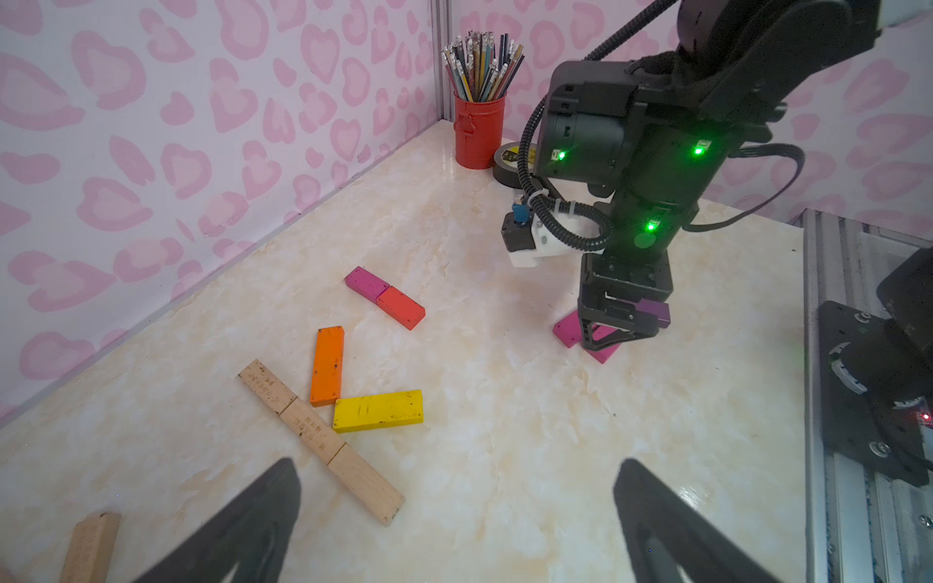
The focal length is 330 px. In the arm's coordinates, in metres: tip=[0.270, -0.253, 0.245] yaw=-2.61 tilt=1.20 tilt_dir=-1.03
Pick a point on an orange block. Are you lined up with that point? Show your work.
Orange block: at (328, 351)
Spot straight below the gripper: (464, 558)
Error right in the image ~ -0.155 m
Error up in the image ~ 0.180 m
Image right, in the arm's axes = (cos(yaw), sin(yaw)) = (cos(-2.61), sin(-2.61)) = (-0.862, -0.507)
Image up, in the arm's axes = (-sin(yaw), cos(yaw)) = (0.507, -0.862)
Move = error right * image right + error up * image up = -0.155 * (-0.862, -0.507) + 0.180 * (0.507, -0.862) = (0.225, -0.077) m
Target = tip + move = (0.270, -0.253) + (0.225, -0.077) = (0.495, -0.330) m
Distance to move = sqrt(0.225**2 + (-0.077)**2) = 0.238 m
Lined up (within 0.02 m)? 0.238 >= 0.02, so no
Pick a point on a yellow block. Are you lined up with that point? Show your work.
Yellow block: at (393, 409)
Spot straight below the gripper: (464, 558)
Error right in the image ~ -0.071 m
Error up in the image ~ 0.114 m
Image right, in the arm's axes = (cos(yaw), sin(yaw)) = (cos(-2.61), sin(-2.61)) = (-0.862, -0.507)
Image up, in the arm's axes = (-sin(yaw), cos(yaw)) = (0.507, -0.862)
Move = error right * image right + error up * image up = -0.071 * (-0.862, -0.507) + 0.114 * (0.507, -0.862) = (0.119, -0.062) m
Target = tip + move = (0.270, -0.253) + (0.119, -0.062) = (0.389, -0.315) m
Distance to move = sqrt(0.119**2 + (-0.062)**2) = 0.134 m
Lined up (within 0.02 m)? 0.134 >= 0.02, so no
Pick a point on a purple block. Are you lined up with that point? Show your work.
Purple block: at (361, 280)
Spot straight below the gripper: (464, 558)
Error right in the image ~ -0.137 m
Error up in the image ~ 0.285 m
Image right, in the arm's axes = (cos(yaw), sin(yaw)) = (cos(-2.61), sin(-2.61)) = (-0.862, -0.507)
Image up, in the arm's axes = (-sin(yaw), cos(yaw)) = (0.507, -0.862)
Move = error right * image right + error up * image up = -0.137 * (-0.862, -0.507) + 0.285 * (0.507, -0.862) = (0.263, -0.176) m
Target = tip + move = (0.270, -0.253) + (0.263, -0.176) = (0.533, -0.429) m
Distance to move = sqrt(0.263**2 + (-0.176)**2) = 0.316 m
Lined up (within 0.02 m)? 0.316 >= 0.02, so no
